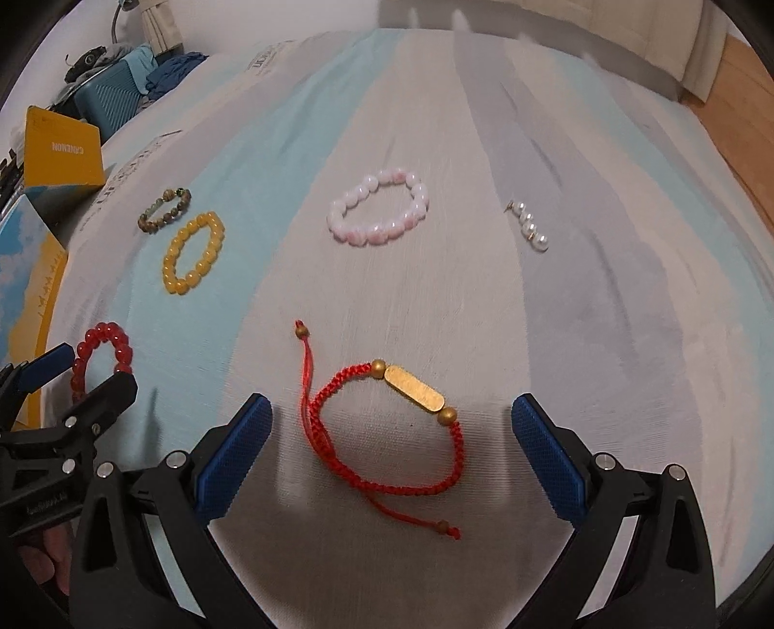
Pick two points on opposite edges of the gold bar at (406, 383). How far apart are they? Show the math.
Actual span: about 2.9 cm
Edge pixels: (386, 369), (442, 407)
Apparent span = sqrt((442 - 386)^2 + (407 - 369)^2) = 68 px
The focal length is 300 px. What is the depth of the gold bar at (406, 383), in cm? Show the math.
Depth = focal length * actual span / apparent span = 300 * 2.9 / 68 = 12.8 cm
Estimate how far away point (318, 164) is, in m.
0.229
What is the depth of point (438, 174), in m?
0.218
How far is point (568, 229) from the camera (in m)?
0.186
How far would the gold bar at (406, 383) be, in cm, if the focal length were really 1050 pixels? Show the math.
Depth = focal length * actual span / apparent span = 1050 * 2.9 / 68 = 44.8 cm
